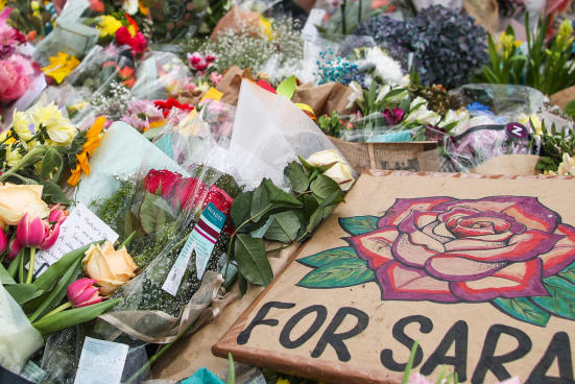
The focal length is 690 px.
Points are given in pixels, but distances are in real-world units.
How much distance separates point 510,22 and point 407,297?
10.8 feet

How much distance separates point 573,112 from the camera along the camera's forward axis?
268cm

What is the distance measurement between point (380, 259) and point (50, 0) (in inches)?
114

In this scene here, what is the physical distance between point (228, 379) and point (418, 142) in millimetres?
1237

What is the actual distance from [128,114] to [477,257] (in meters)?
1.29

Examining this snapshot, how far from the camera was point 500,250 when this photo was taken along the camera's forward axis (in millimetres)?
1625

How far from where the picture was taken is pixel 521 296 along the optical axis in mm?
1464

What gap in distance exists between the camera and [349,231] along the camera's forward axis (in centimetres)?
178

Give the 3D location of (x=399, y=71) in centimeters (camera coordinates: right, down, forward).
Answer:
(43, -48, 279)

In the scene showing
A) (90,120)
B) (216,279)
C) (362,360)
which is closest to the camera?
(362,360)

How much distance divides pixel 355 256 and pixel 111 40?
190cm

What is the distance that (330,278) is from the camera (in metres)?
1.62

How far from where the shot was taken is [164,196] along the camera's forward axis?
1717 millimetres

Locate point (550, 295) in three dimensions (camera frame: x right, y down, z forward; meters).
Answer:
(0.51, 0.20, 1.46)

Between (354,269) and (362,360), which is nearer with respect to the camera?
(362,360)

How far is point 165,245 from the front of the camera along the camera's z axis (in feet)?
5.36

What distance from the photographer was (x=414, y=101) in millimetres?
2513

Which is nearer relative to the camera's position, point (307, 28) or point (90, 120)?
point (90, 120)

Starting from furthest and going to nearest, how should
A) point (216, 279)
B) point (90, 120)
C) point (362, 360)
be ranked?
point (90, 120) → point (216, 279) → point (362, 360)

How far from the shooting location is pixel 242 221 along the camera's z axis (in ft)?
5.70

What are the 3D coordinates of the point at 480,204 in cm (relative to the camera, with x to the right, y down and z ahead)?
(47, 2, 182)

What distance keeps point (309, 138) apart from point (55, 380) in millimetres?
955

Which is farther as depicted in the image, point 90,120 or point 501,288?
point 90,120
